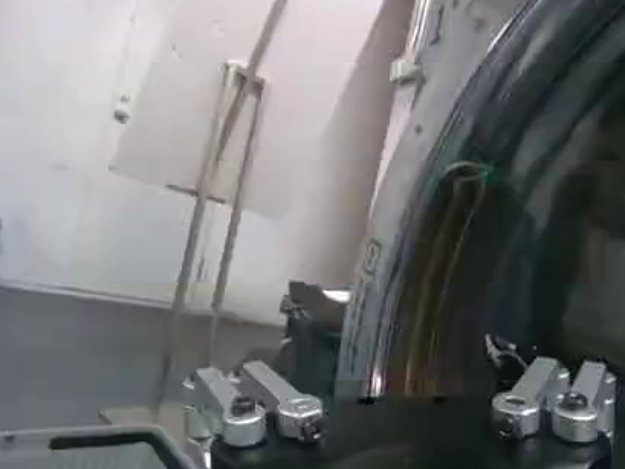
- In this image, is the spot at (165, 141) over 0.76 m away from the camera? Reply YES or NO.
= YES
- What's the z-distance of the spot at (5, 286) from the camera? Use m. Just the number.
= 2.94
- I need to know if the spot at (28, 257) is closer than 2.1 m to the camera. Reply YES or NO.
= NO
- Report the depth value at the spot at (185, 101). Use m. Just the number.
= 1.36
